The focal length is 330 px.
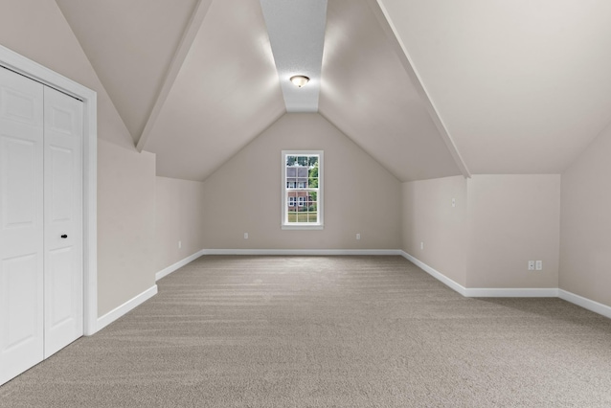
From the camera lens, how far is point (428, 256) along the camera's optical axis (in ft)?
17.7

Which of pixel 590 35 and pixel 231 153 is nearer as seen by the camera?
pixel 590 35

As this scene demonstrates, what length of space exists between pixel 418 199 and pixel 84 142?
5.00 m

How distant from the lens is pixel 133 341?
2787 millimetres

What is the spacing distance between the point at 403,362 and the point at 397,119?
9.43 feet

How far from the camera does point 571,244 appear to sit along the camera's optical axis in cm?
383

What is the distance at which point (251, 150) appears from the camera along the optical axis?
695 cm

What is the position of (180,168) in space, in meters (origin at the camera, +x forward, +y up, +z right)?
(5.26, 0.57, -1.99)

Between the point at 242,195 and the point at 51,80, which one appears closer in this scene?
the point at 51,80

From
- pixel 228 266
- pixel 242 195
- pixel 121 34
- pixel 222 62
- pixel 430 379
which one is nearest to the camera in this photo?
pixel 430 379

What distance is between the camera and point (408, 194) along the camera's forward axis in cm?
653

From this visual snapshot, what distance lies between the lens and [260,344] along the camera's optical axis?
272cm

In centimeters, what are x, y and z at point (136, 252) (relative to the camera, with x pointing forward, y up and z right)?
(368, -54, -188)

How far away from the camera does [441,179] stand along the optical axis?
4.88 metres

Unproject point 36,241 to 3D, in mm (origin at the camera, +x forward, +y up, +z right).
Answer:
(2380, -273, -1936)

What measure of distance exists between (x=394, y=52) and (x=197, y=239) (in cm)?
516

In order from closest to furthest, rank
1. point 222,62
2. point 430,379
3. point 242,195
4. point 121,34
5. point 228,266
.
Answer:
point 430,379 < point 121,34 < point 222,62 < point 228,266 < point 242,195

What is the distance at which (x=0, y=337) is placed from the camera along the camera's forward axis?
2.12m

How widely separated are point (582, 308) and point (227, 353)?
3761 mm

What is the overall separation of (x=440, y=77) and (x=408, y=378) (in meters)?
2.49

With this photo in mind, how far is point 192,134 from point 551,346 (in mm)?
4489

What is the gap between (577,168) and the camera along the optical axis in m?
3.75

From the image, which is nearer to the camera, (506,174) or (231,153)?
(506,174)
